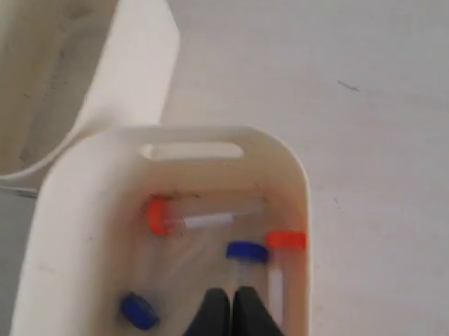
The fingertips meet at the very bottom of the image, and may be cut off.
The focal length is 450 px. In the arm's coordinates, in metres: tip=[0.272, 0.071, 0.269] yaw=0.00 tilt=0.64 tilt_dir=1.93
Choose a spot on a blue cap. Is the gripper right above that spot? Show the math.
Blue cap: at (240, 251)
Going straight down, the gripper lands at: (306, 314)
Gap right in the image: about -0.052 m
Gap up in the image: about 0.050 m
Image right, in the arm's axes = (cos(yaw), sin(yaw)) = (cos(0.00), sin(0.00)) = (1.000, 0.000)
Image up, in the arm's axes = (-sin(yaw), cos(yaw)) = (0.000, 1.000)
Move = gap right * image right + gap up * image up = -0.052 * (1.000, 0.000) + 0.050 * (0.000, 1.000) = (-0.052, 0.050) m
New position = tip + move = (0.272, 0.071) + (-0.052, 0.050) = (0.220, 0.121) m
Length of the move = sqrt((-0.052)^2 + 0.050^2) = 0.072 m
Lined up (within 0.02 m)? 0.072 >= 0.02, so no
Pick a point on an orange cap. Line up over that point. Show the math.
Orange cap: at (157, 208)
Going straight down, the gripper lands at: (306, 314)
Gap right in the image: about -0.129 m
Gap up in the image: about 0.090 m
Image right, in the arm's axes = (cos(yaw), sin(yaw)) = (cos(0.00), sin(0.00)) = (1.000, 0.000)
Image up, in the arm's axes = (-sin(yaw), cos(yaw)) = (0.000, 1.000)
Move = gap right * image right + gap up * image up = -0.129 * (1.000, 0.000) + 0.090 * (0.000, 1.000) = (-0.129, 0.090) m
New position = tip + move = (0.272, 0.071) + (-0.129, 0.090) = (0.143, 0.161) m
Length of the move = sqrt((-0.129)^2 + 0.090^2) = 0.157 m
Lined up before moving (within 0.02 m)? 0.157 >= 0.02, so no
